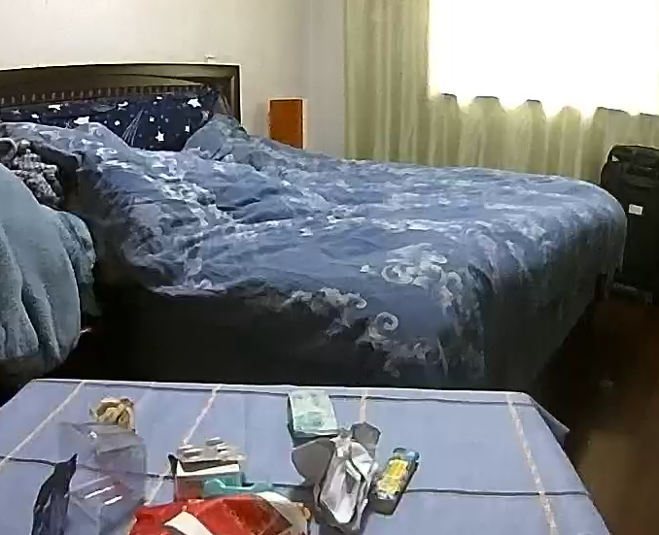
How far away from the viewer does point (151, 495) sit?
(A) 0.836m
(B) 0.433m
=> B
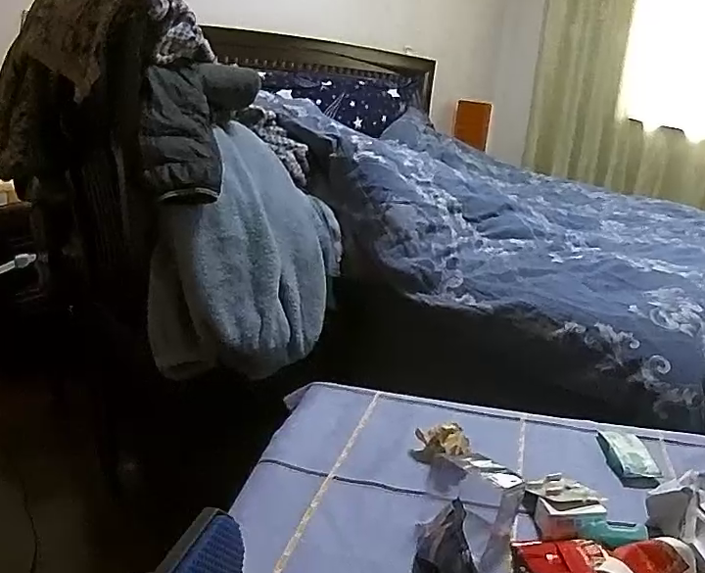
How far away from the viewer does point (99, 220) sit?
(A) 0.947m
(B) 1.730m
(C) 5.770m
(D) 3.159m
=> A
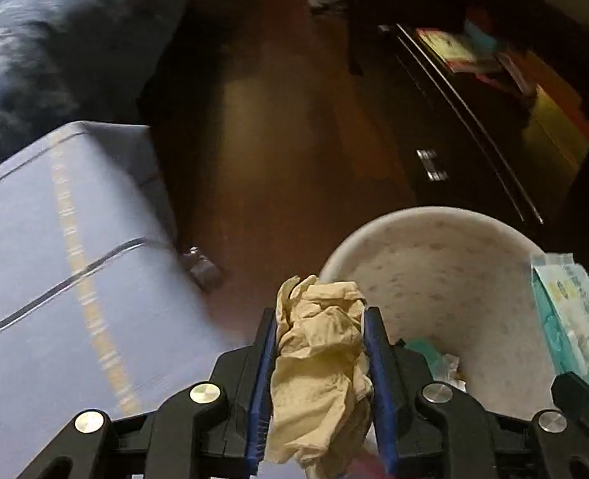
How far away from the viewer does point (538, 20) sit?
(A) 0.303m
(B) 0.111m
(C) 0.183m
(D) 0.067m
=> A
